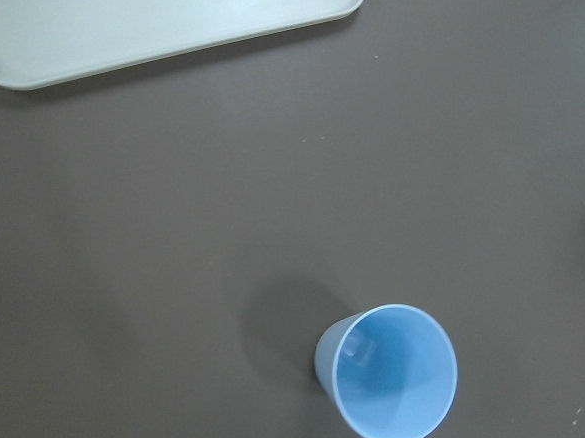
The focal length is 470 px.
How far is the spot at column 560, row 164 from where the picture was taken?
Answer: Roughly 0.415m
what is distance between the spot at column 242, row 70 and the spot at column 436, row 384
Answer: Roughly 0.266m
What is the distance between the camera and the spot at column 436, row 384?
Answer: Roughly 0.287m
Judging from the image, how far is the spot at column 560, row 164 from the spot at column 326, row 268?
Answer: Roughly 0.240m
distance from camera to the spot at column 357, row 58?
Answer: Roughly 0.390m
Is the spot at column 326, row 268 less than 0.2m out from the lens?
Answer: No
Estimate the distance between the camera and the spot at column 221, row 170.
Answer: Roughly 0.349m
